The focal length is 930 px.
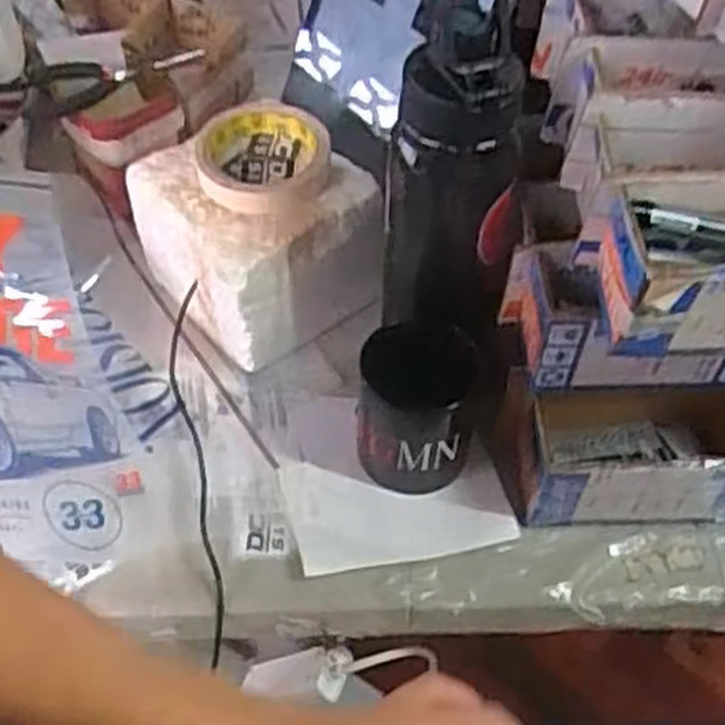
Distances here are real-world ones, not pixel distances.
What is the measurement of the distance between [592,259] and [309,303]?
0.235 metres

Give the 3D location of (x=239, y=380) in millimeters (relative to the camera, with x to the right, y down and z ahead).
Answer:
(-95, 15, 722)

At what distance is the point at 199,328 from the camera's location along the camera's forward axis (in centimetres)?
72.8

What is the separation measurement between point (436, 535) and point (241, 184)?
0.914ft

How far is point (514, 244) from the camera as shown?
1.979 ft

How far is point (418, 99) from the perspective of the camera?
53.8 centimetres

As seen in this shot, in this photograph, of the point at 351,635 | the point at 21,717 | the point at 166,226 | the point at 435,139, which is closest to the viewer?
the point at 21,717

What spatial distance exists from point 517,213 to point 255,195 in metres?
0.183

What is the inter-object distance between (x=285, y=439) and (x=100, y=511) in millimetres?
144

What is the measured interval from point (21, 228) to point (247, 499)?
288 mm

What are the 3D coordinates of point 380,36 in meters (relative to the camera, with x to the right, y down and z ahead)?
(0.013, -0.234, 0.721)

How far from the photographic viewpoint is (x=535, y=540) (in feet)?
2.068

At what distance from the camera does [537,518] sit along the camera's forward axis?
0.623 meters

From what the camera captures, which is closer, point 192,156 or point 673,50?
point 673,50

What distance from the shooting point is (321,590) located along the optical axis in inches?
23.63

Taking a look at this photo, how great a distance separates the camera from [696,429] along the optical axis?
2.251 ft

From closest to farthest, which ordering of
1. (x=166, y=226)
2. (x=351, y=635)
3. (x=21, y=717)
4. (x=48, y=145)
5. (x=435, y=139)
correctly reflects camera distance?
(x=21, y=717) < (x=435, y=139) < (x=351, y=635) < (x=166, y=226) < (x=48, y=145)

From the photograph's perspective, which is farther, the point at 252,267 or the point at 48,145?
the point at 48,145

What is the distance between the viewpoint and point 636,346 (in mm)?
529

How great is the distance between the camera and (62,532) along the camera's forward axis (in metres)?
0.591

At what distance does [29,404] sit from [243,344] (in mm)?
157

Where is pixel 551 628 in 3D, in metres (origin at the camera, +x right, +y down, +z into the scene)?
(0.129, 0.181, 0.614)

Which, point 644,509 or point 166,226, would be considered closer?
point 644,509
